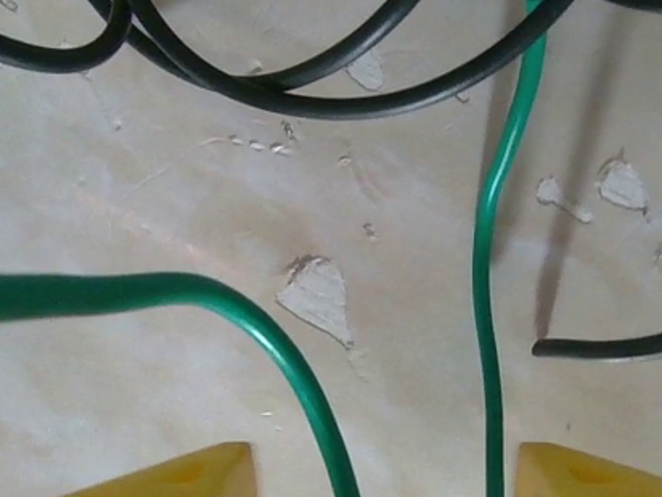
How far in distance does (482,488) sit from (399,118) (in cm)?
7.1

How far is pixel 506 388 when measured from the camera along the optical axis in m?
0.114

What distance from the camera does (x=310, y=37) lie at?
4.23 inches

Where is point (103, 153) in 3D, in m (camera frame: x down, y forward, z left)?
(-0.018, 0.122, 0.042)

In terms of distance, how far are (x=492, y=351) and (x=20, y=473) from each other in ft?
0.350

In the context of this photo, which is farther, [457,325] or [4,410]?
[4,410]

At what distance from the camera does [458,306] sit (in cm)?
11.3

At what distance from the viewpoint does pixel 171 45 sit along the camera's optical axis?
4.11 inches

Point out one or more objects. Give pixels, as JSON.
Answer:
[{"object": "green cable", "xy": [487, 245]}]

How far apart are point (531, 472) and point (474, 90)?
60mm

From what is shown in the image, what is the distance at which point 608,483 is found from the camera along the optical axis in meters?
0.074

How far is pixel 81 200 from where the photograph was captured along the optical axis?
125 millimetres

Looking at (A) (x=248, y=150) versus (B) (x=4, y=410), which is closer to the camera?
(A) (x=248, y=150)

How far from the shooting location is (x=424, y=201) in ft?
0.359

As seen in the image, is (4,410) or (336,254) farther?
(4,410)

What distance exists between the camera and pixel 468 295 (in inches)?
4.40

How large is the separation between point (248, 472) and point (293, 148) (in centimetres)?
5.5

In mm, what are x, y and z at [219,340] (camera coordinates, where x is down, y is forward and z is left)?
(18, 125, 21)
